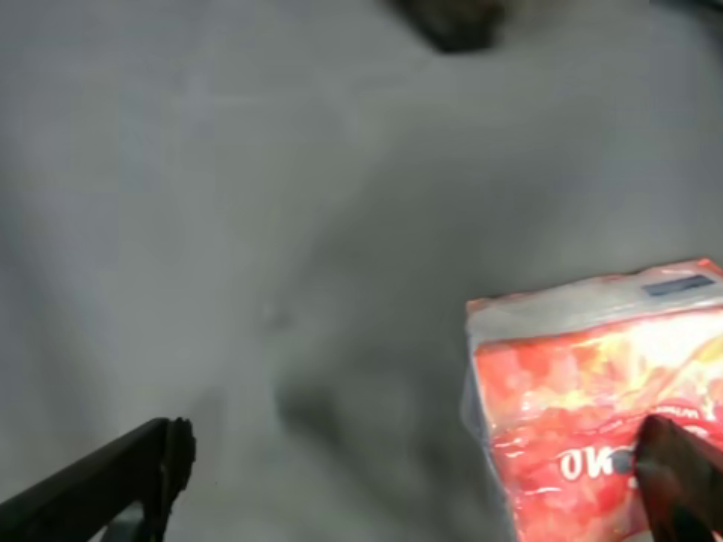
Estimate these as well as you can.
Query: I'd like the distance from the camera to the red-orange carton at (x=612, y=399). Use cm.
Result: 8.7cm
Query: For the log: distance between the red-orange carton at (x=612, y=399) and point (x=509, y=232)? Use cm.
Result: 3.9cm
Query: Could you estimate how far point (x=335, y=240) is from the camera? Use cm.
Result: 10.9cm
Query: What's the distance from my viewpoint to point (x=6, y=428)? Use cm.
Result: 14.1cm
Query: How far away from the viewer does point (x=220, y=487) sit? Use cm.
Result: 13.7cm
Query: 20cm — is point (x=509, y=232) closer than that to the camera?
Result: Yes
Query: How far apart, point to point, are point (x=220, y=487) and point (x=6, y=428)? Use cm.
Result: 6.0cm
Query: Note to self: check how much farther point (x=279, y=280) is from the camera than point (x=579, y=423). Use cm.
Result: 2.7cm
